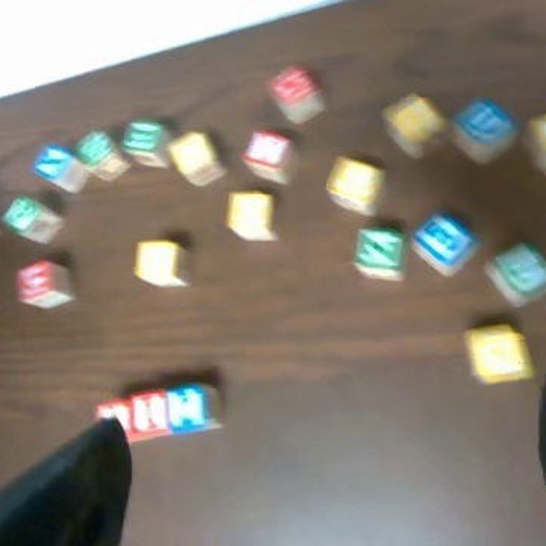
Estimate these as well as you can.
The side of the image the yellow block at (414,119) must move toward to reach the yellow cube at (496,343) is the right.
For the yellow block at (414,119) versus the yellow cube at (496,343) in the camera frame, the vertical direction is up.
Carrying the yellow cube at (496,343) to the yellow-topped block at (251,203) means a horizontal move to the left in the frame.
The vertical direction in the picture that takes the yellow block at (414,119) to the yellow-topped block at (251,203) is down.
